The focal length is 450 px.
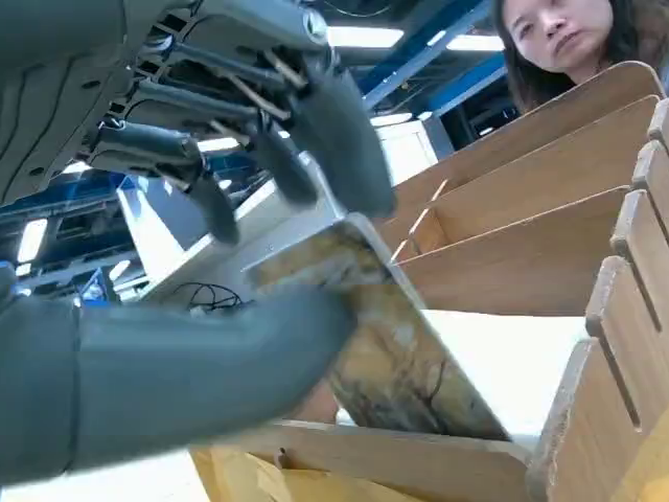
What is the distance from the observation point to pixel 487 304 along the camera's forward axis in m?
0.167

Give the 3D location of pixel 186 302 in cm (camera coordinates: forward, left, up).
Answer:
(97.7, 32.8, -11.4)

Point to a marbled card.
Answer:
(390, 345)

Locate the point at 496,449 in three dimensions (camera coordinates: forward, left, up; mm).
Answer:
(83, -30, -36)

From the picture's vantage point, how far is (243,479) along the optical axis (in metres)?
0.187

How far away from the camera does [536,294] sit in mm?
153

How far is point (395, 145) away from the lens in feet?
1.933

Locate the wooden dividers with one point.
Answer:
[524, 224]

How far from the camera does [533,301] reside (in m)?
0.155

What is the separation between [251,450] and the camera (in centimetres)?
17.3

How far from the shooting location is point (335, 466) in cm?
12.8

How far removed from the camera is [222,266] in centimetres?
88.1
